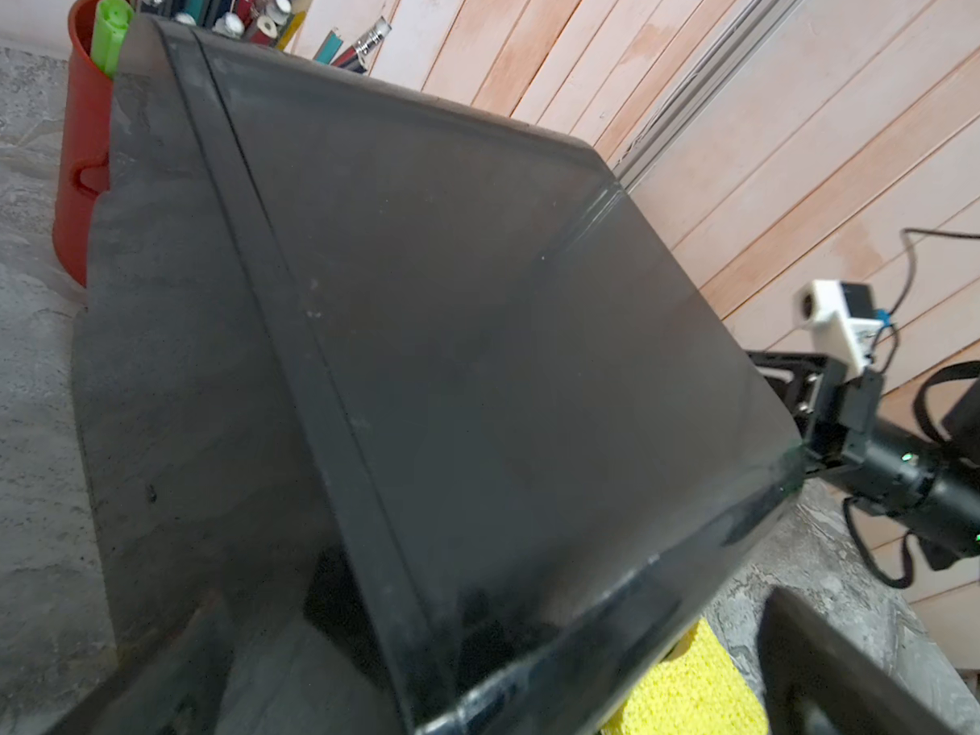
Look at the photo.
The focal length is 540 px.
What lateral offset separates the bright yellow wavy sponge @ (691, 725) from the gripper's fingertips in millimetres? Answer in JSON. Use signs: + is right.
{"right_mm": 110}
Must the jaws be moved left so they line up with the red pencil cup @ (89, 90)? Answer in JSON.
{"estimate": true}
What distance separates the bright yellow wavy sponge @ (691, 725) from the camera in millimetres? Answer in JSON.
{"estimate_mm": 298}
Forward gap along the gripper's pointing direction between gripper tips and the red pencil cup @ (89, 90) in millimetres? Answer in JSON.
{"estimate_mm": 161}
